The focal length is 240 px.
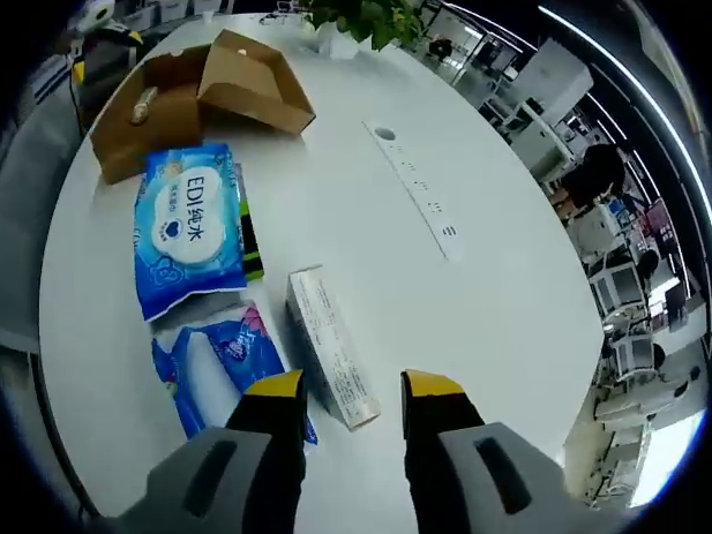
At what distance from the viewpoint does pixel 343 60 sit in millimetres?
537

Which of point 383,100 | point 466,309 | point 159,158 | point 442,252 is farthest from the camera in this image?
point 383,100

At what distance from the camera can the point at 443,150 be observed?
1.435 ft

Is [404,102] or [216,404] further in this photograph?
[404,102]

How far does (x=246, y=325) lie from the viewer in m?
0.158

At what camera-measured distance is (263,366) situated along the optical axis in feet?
0.476

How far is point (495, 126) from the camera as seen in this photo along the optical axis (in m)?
2.409

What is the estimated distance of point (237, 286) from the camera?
6.83 inches

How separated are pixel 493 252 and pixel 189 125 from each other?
46.8 cm

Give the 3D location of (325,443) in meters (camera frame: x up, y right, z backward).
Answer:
(-0.157, -0.026, -0.173)

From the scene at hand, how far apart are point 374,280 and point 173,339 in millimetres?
201

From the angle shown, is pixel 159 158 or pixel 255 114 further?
pixel 255 114

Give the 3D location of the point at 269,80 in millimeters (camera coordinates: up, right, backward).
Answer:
(356, -163, -339)

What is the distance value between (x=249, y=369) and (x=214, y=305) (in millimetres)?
87

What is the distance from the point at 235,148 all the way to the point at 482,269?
0.391 meters

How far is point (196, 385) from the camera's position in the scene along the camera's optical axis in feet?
0.382

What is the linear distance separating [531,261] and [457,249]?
21.5 centimetres

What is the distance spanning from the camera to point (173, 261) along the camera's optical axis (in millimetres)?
162

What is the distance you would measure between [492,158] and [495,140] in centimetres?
18.7

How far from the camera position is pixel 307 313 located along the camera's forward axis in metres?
0.159

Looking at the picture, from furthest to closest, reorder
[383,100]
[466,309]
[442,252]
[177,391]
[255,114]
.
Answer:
[383,100], [442,252], [466,309], [255,114], [177,391]

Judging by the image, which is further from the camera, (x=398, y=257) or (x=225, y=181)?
(x=398, y=257)

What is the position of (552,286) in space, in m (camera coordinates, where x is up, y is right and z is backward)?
(-0.041, 0.414, -0.389)
